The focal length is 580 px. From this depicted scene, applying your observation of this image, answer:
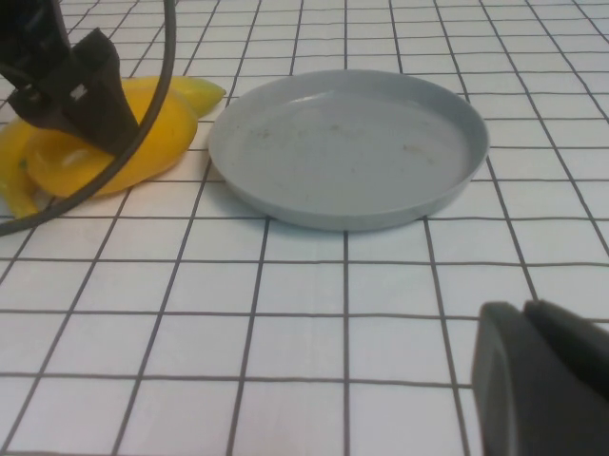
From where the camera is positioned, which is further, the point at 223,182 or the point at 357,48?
the point at 357,48

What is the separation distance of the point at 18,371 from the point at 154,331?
0.218ft

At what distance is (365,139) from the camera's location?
0.427 meters

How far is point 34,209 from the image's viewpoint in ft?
1.226

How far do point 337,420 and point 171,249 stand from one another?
0.153m

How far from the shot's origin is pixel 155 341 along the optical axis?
0.295m

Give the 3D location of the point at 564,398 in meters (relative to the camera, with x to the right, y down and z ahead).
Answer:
(0.035, 0.021, 0.079)

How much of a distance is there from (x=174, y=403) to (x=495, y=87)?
0.375 meters

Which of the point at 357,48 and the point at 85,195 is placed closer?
the point at 85,195

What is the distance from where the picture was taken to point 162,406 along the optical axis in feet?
0.871

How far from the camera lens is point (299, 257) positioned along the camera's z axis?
338 millimetres

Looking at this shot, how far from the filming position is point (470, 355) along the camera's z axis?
27.9 centimetres

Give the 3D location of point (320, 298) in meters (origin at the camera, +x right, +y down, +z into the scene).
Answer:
(0.009, 0.032, 0.312)

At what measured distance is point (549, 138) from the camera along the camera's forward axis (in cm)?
42.5

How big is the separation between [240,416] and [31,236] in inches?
7.68

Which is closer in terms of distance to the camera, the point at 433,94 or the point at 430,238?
the point at 430,238

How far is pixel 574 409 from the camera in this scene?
75 mm

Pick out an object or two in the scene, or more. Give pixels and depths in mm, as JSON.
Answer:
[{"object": "grey plate", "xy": [347, 153], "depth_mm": 413}]
